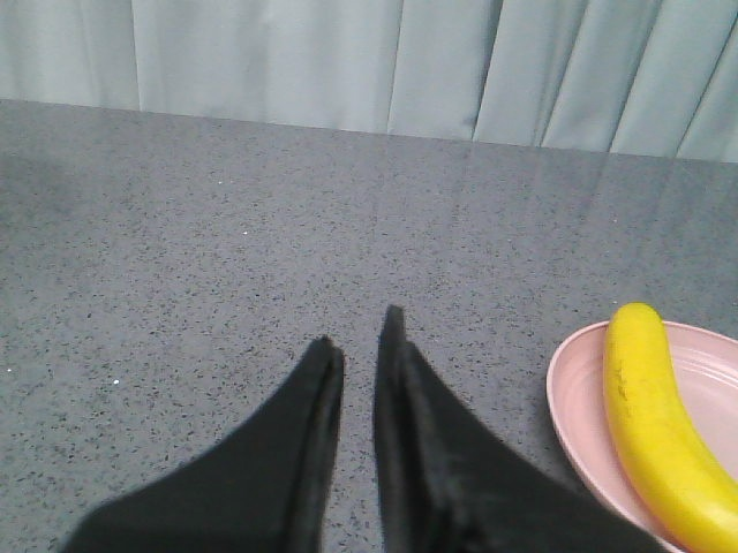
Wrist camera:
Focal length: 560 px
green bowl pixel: Not in view
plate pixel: x=573, y=403
